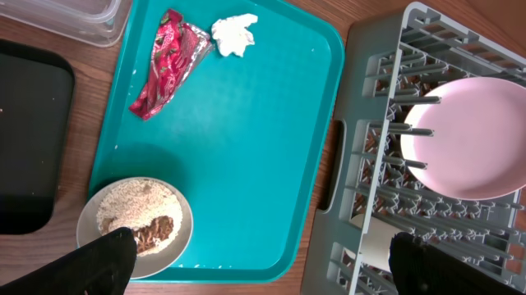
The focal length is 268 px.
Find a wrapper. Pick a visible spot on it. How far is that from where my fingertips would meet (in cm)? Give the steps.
Where the fingertips would meet: pixel (261, 242), depth ≈ 9.5 cm
Wrapper: pixel (164, 73), depth ≈ 31.8 cm
Forward = object depth - fingertip depth = 31.8 - 9.5 = 22.3 cm
Right of the fingertips ≈ -11.8 cm
Down from the fingertips ≈ -12.4 cm
Straight-line distance = √(forward² + right² + down²) = √(22.3² + (-11.8)² + (-12.4)²) = 28.1 cm
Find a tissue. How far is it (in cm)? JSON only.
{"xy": [234, 35], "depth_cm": 34.0}
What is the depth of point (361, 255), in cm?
37.0
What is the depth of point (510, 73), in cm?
51.1
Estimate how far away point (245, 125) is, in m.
0.386
